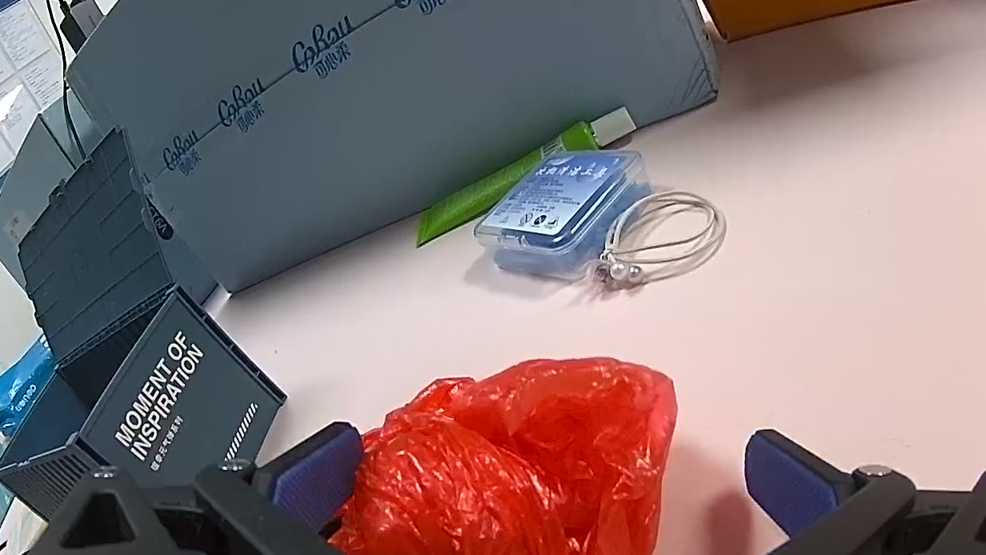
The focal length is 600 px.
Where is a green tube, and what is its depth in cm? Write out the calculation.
Location: (428, 230)
Opposite edges: (417, 230), (627, 114)
Size in pixels = sqrt((627 - 417)^2 + (230 - 114)^2) = 240 px
Physical size ≈ 15.4 cm
Distance = focal length * physical size / size in pixels = 600 * 15.4 / 240 = 38.5 cm
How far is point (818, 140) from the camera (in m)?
0.264
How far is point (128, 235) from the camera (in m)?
0.271
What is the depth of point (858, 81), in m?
0.288
